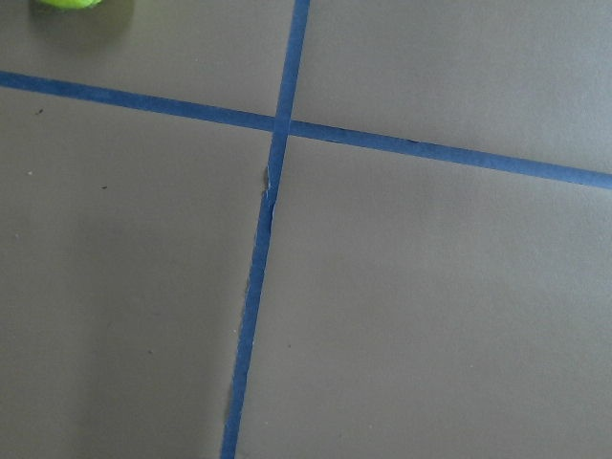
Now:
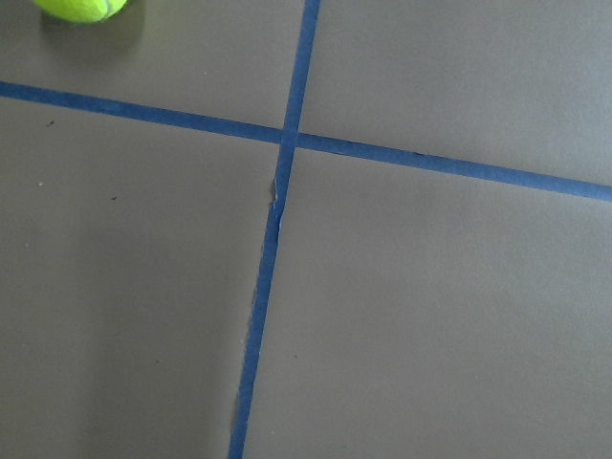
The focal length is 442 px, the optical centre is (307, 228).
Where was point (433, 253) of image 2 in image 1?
[428, 242]
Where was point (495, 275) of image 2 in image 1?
[490, 264]
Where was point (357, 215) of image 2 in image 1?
[350, 203]
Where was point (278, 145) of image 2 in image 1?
[271, 133]
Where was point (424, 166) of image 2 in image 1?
[418, 154]
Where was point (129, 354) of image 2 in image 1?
[121, 345]
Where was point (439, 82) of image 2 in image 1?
[433, 69]
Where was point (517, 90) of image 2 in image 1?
[512, 76]
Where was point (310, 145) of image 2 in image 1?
[303, 133]
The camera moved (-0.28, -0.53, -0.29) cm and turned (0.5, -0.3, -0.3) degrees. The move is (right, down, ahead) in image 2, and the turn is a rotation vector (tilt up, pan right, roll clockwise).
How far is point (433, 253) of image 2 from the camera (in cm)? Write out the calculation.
In image 1: (428, 242)
Lens distortion: small
Corrected for the turn = (428, 242) rotated by (-0.5, 0.3, 0.3) degrees = (430, 247)
Parallax in y = 247 − 253 = -6 px, too small to triangulate
Depth ≈ 30.5 cm
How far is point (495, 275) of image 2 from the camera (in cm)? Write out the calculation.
In image 1: (490, 264)
Lens distortion: small
Corrected for the turn = (490, 264) rotated by (-0.5, 0.3, 0.3) degrees = (493, 269)
Parallax in y = 269 − 275 = -6 px, too small to triangulate
Depth ≈ 30.6 cm
